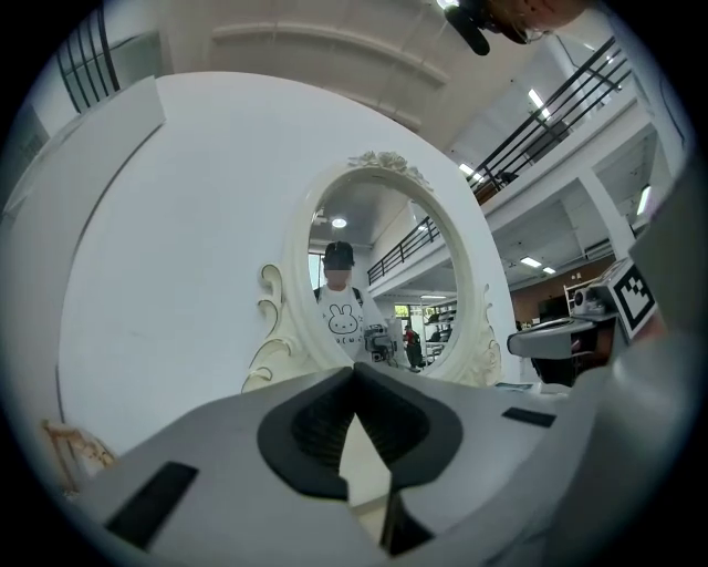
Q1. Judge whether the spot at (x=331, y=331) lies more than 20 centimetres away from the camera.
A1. yes

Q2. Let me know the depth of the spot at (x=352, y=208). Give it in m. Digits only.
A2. 0.421

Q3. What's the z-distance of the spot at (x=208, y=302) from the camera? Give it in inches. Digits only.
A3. 9.5

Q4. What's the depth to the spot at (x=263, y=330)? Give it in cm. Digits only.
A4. 25.0

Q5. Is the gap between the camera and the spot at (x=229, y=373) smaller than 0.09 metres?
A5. no

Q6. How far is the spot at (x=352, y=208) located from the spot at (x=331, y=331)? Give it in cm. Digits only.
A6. 31.4

